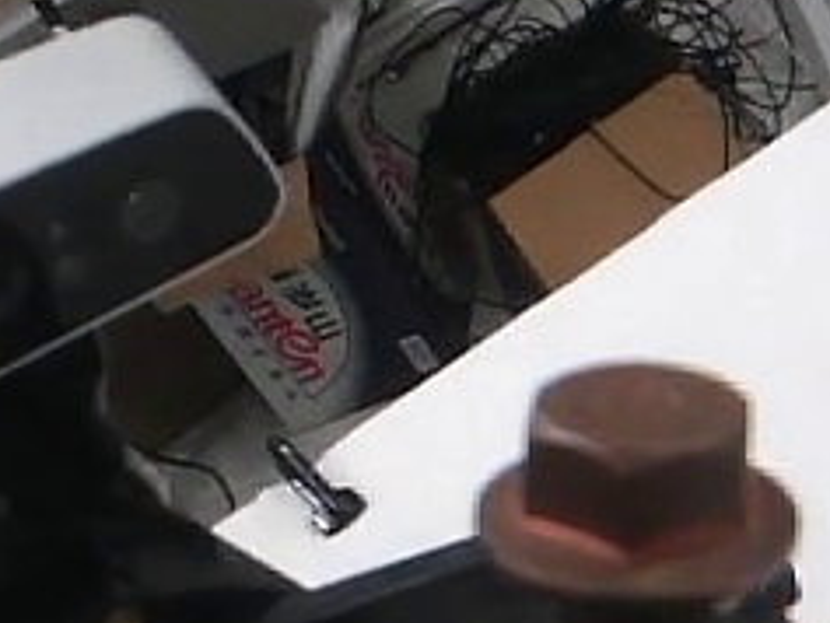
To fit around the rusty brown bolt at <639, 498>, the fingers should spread 0.7in.
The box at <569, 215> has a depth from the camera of 78.4in.
